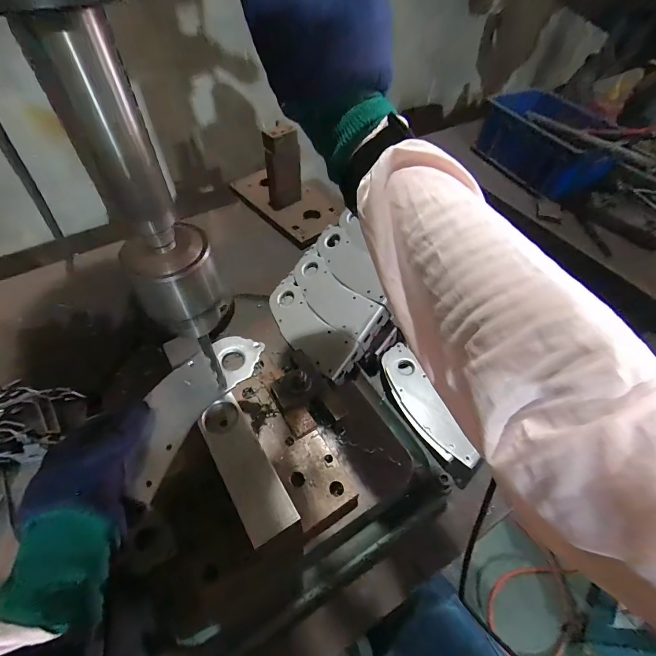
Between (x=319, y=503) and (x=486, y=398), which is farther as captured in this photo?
(x=319, y=503)

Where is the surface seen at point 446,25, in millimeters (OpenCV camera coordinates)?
(407, -1045, 1249)

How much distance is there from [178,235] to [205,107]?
3.302 ft

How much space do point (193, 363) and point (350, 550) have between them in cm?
27.4

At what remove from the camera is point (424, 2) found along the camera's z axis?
1232mm

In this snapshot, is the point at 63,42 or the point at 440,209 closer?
the point at 63,42

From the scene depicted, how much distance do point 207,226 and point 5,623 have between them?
69.5 centimetres

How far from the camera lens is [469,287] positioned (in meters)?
0.20

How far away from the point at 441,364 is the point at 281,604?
1.064 ft

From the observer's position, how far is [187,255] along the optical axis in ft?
0.65

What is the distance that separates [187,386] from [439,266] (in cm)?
24.4

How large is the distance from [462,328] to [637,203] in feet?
3.19

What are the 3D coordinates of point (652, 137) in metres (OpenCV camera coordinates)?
(0.725, -0.427, 0.829)

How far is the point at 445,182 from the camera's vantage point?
22.4 centimetres

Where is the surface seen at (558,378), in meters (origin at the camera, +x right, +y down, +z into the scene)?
(0.114, 0.025, 0.179)

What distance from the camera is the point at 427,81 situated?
140.0 cm

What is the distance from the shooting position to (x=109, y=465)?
261 mm

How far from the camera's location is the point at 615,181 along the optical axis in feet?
3.05

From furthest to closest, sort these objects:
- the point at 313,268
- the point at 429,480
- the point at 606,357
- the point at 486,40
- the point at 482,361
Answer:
the point at 486,40
the point at 313,268
the point at 429,480
the point at 482,361
the point at 606,357

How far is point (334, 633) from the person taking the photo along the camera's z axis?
14.69 inches

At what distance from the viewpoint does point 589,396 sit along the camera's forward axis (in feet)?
0.56

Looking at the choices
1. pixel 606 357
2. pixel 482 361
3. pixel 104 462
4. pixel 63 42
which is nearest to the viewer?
pixel 63 42
